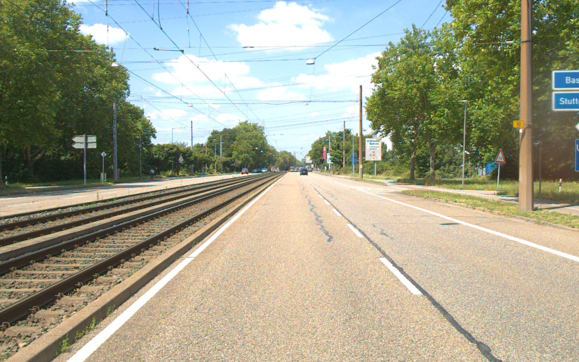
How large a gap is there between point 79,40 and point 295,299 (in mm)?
47904

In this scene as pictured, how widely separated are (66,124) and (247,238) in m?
66.8

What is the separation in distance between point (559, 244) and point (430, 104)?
122 feet

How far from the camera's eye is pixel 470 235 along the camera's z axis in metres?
13.7

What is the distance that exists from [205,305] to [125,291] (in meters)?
0.96

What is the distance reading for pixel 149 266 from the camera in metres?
9.23

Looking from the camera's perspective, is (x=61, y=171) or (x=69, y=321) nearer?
(x=69, y=321)

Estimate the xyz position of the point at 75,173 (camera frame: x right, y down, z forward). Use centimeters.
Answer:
(-2844, -90, 7823)

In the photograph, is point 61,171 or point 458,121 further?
point 61,171

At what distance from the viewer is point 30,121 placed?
45.3 meters

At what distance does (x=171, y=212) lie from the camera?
2124 cm

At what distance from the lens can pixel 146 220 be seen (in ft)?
58.7

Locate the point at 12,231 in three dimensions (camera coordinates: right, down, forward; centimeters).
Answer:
(-730, 126, 1559)

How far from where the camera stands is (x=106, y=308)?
591 centimetres

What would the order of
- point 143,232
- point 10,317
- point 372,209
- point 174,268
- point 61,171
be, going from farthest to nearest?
point 61,171, point 372,209, point 143,232, point 174,268, point 10,317

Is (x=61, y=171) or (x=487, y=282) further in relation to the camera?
(x=61, y=171)

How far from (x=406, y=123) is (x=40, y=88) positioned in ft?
128

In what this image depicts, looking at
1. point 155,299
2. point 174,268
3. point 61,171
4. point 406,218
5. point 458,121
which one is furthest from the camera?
point 61,171

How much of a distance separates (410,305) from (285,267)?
2877mm

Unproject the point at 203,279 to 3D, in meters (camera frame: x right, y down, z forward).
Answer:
(-1.17, 1.28, 7.95)

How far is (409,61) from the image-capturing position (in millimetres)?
47906

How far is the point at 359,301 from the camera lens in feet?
22.4

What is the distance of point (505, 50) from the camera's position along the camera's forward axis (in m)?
23.0
